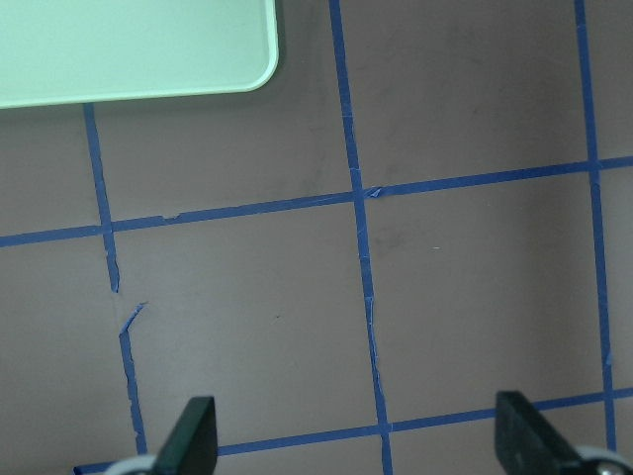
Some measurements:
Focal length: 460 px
Operator: Where does the rectangular mint-green tray located at (66, 49) lie vertically with respect to the gripper's line of approach, according to the wrist camera? Measure in centimeters. A rough figure will do.
Robot: 20cm up.
Operator: Would lining up on the rectangular mint-green tray located at (66, 49) mean heading right?
Robot: No.
Operator: With 40cm more along my pointing direction, would I still be short of the rectangular mint-green tray located at (66, 49)?
Robot: No.
